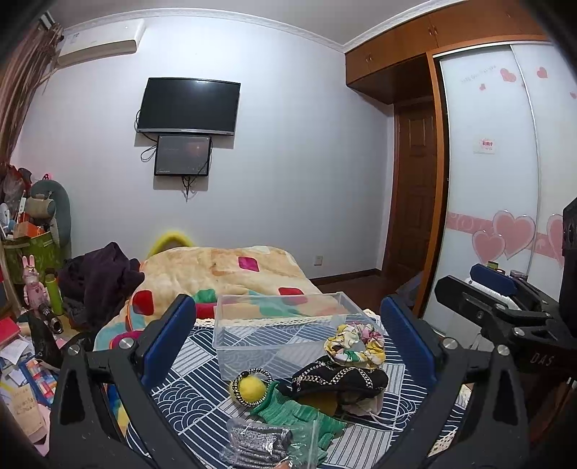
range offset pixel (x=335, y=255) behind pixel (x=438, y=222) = 3 ft.
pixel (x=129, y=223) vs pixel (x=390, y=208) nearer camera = Pixel (x=129, y=223).
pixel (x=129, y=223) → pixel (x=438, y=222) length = 7 ft.
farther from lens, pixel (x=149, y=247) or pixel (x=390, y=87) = Pixel (x=390, y=87).
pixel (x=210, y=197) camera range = 5 ft.
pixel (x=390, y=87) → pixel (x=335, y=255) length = 6 ft.
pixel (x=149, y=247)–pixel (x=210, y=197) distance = 2 ft.
